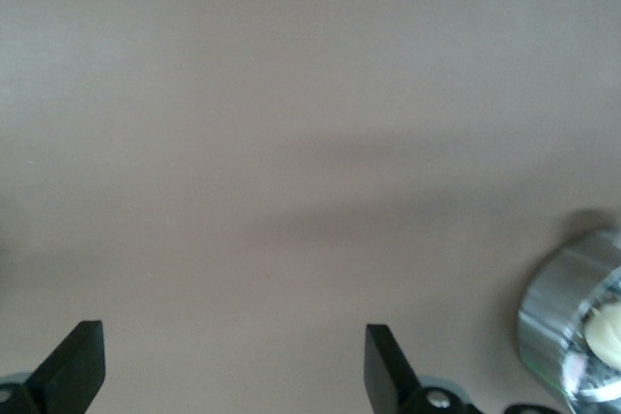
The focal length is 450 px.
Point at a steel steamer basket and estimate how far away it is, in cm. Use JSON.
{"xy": [558, 327], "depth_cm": 49.7}
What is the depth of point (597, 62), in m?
0.503
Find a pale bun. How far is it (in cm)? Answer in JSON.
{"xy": [610, 332], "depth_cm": 53.8}
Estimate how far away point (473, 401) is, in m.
0.575
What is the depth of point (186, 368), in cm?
52.4
